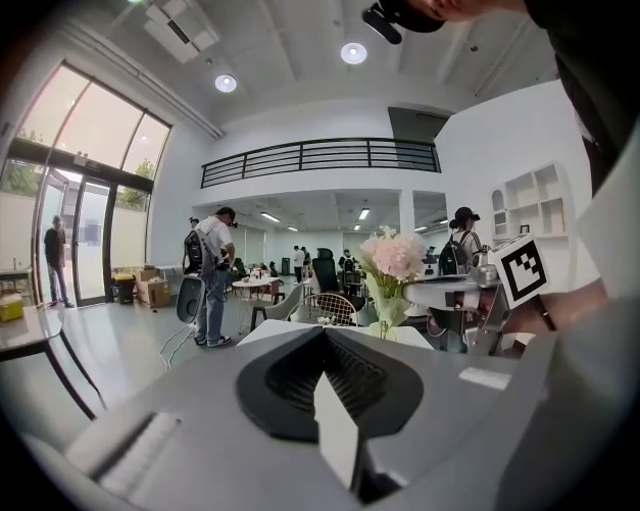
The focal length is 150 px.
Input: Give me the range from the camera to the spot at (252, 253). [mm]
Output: 6367 mm
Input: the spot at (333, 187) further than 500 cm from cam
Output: no
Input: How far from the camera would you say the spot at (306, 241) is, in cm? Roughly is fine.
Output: 661 cm
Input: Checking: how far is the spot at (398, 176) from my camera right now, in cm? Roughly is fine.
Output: 276 cm
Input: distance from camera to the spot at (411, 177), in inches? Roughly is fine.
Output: 106 in
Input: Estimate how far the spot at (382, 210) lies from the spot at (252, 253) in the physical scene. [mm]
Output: 5380 mm
